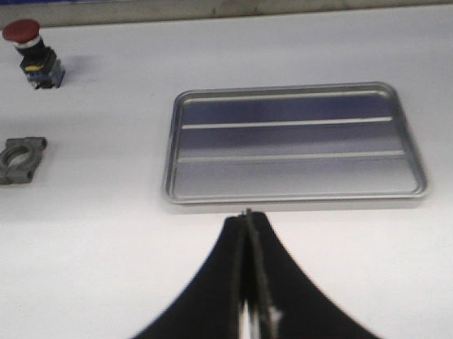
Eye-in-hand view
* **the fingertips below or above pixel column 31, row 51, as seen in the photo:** below
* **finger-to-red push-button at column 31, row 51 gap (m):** 0.403
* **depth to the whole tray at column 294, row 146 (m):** 0.381
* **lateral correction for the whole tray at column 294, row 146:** right
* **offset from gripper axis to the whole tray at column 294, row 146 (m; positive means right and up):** 0.051, -0.071
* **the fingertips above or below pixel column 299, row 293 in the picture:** above
